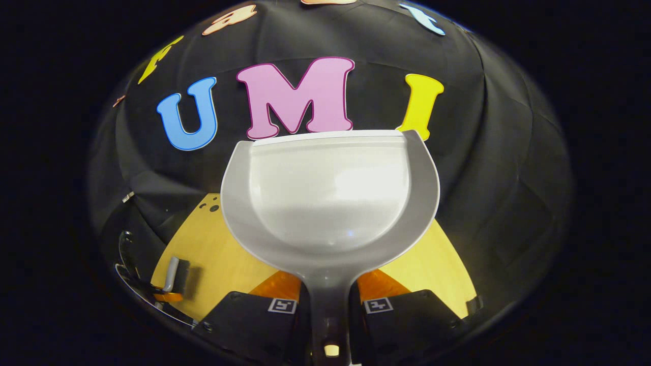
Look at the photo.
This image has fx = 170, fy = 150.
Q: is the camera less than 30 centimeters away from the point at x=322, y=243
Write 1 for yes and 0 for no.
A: 1
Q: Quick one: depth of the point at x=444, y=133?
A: about 50.3 centimeters
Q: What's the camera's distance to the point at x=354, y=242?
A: about 14.1 centimeters
